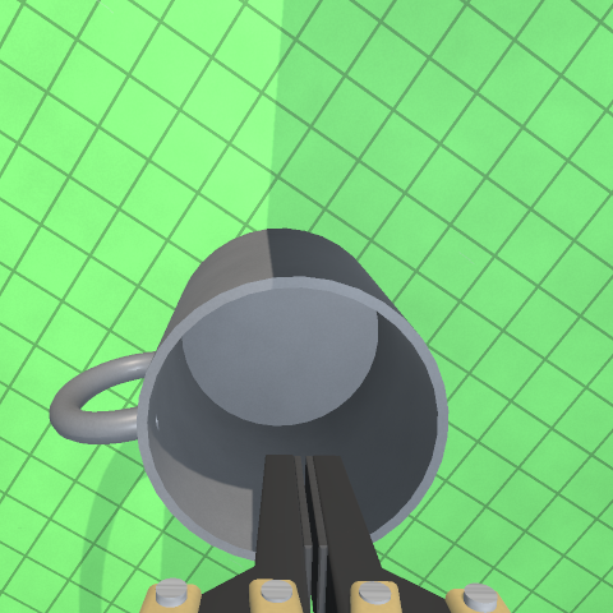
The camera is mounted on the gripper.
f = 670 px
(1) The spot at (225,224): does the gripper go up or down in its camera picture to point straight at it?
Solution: up
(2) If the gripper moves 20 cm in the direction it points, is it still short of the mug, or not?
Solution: no
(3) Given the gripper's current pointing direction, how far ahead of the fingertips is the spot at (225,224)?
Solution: 13 cm
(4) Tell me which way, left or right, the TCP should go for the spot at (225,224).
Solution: left
